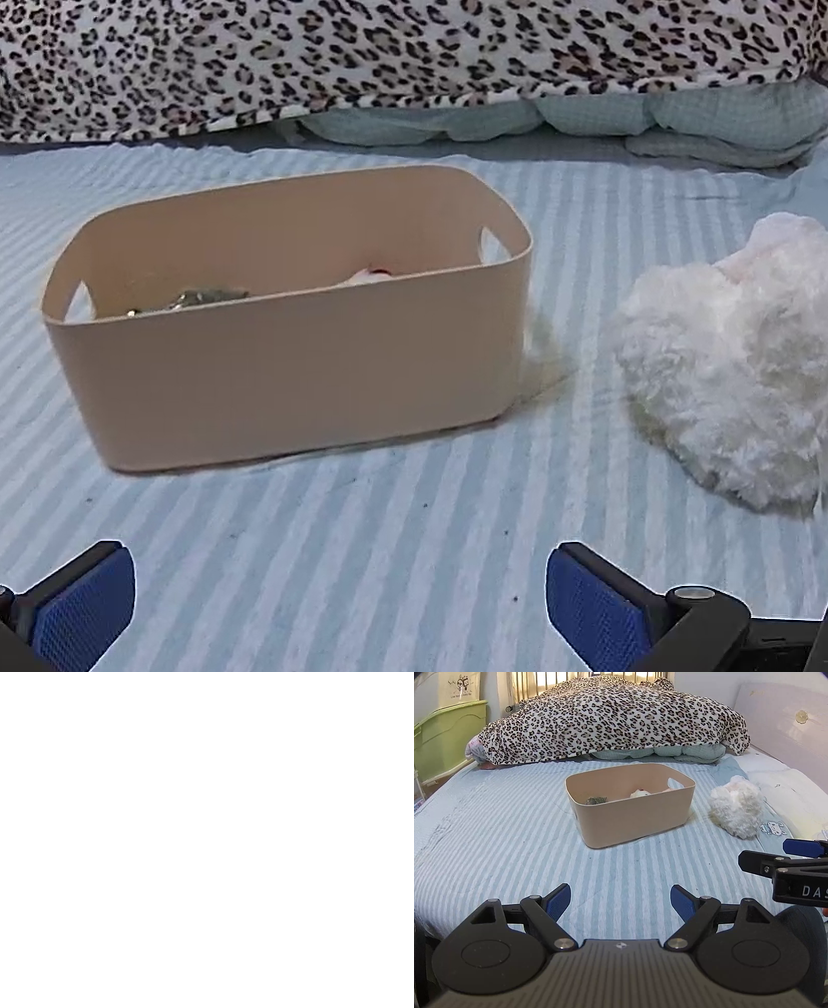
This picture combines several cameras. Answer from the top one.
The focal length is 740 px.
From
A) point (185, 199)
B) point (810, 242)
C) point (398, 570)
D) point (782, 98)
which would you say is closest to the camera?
point (398, 570)

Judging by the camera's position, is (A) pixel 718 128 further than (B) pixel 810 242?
Yes

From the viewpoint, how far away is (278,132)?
3.353ft

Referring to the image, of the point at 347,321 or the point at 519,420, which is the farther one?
the point at 519,420

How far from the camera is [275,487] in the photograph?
434 millimetres

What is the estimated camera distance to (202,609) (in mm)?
358

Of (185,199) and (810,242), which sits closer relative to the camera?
(810,242)

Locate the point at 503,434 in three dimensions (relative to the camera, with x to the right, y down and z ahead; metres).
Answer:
(0.057, 0.062, 0.472)

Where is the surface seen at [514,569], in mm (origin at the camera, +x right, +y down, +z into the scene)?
(54, 121, 380)

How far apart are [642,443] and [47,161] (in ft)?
3.005

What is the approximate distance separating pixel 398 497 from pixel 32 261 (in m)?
0.498

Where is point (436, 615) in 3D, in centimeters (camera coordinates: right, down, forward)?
(1.3, 13.8, 35.6)

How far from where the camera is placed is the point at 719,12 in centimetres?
74.6

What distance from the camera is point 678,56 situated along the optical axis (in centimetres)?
78.2

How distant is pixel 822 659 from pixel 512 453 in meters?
0.388

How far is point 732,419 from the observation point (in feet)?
1.286

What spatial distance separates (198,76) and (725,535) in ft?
2.708

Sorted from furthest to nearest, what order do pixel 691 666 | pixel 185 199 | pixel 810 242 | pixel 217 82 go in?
pixel 217 82, pixel 185 199, pixel 810 242, pixel 691 666

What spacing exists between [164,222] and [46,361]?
0.147 m

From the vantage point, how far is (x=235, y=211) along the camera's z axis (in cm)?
56.7

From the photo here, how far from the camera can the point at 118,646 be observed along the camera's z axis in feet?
1.100

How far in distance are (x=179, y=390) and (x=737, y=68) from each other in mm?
697

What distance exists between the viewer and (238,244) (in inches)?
22.72
